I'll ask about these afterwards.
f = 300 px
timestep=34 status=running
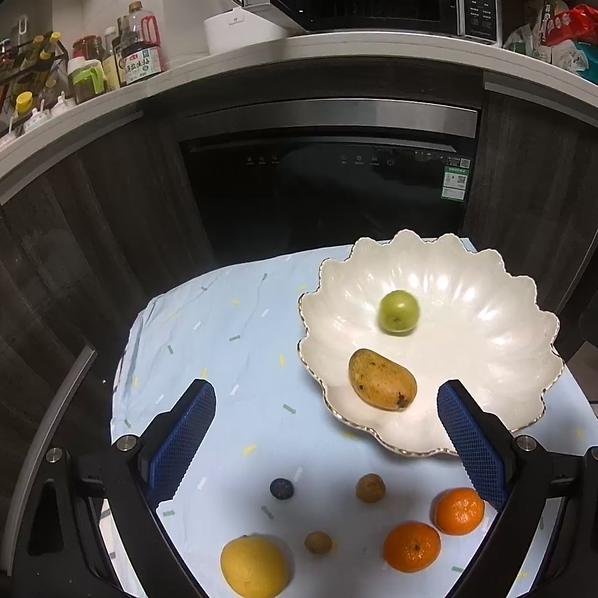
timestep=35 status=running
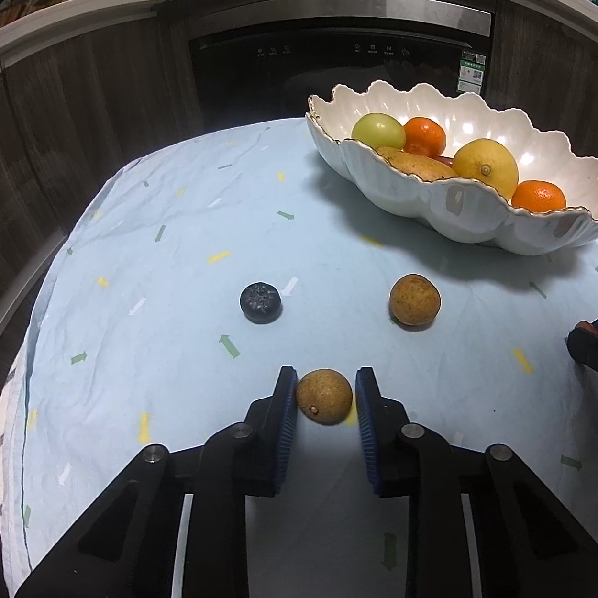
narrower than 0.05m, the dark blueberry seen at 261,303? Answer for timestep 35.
yes

